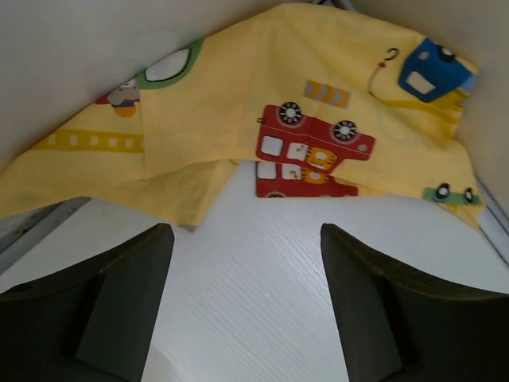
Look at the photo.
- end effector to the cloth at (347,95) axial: 0.150 meters
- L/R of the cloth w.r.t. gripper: Right
